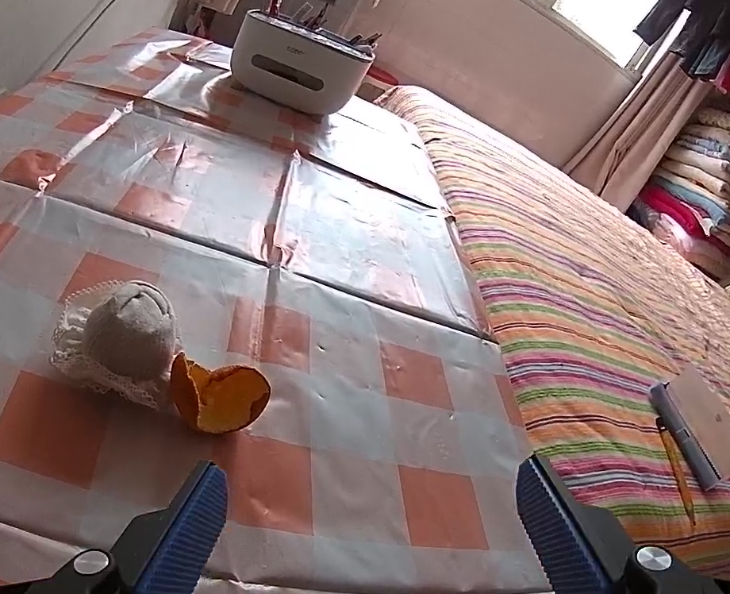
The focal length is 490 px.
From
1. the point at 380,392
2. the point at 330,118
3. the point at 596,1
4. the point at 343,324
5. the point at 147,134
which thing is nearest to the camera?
the point at 380,392

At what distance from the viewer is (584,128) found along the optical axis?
8.606 ft

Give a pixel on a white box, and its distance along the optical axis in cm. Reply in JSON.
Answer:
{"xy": [303, 63], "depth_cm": 64.0}

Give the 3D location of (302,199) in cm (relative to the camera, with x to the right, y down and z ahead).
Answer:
(-6.3, -10.0, 49.0)

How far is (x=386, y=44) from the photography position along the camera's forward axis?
2.354m

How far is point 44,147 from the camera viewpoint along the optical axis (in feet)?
1.185

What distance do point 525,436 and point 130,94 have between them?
0.570 m

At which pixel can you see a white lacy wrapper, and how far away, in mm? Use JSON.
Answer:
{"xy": [117, 337], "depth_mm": 214}

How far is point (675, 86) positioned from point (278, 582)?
3.045 meters

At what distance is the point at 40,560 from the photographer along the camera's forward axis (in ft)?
0.488

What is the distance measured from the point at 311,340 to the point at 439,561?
6.68 inches

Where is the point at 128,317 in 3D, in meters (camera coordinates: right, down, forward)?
(-0.116, 0.008, 0.220)

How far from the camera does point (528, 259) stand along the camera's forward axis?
66.9 centimetres

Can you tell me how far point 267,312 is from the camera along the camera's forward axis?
337mm

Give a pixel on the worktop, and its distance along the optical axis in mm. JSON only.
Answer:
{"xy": [71, 440], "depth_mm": 199}

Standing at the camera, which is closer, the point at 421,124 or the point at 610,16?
the point at 421,124

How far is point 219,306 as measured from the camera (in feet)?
1.050

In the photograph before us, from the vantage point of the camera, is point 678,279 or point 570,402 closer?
point 570,402

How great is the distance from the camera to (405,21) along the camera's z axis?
89.69 inches

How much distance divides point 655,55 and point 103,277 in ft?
9.909

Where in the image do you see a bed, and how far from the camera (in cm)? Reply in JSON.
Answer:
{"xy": [595, 305], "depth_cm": 65.6}
